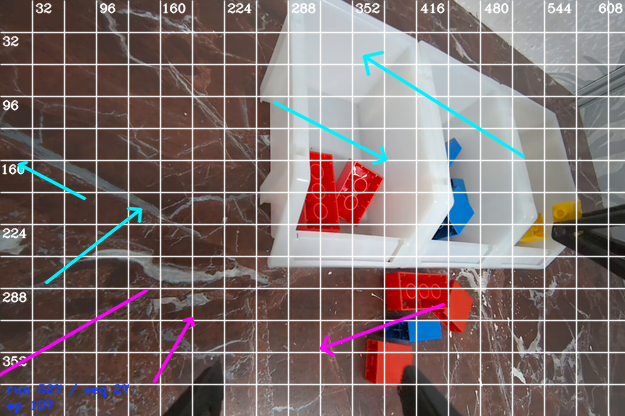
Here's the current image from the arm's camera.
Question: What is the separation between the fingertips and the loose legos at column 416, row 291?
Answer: That's about 17.7 centimeters.

